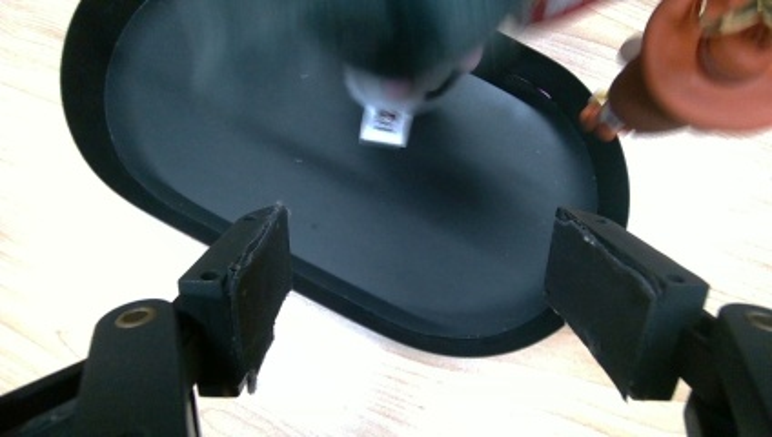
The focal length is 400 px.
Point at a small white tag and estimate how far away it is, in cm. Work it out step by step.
Pixel: (385, 132)
Edges: (363, 124), (408, 132)
Span in pixels = √((408 − 363)² + (132 − 124)²) = 46 px
True span ≈ 2.5 cm
Distance from the camera = focal length × true span ÷ span in pixels = 400 × 2.5 ÷ 46 = 21.7 cm
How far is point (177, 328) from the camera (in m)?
0.06
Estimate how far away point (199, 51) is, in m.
0.23
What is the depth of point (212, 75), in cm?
22.6
